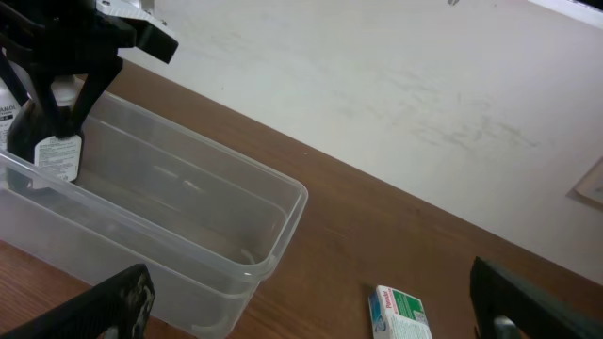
[request] Relative to the gripper's current aim, how far over and up or down is the white cap at (66, 90)?
[reply] left 184 mm / up 28 mm
[request] Which direction and how far sideways to align the fingertips with the dark bottle at (53, 153)?
[reply] left 206 mm
[request] From the camera, how far is the dark bottle at (53, 153)?
[reply] 252 mm
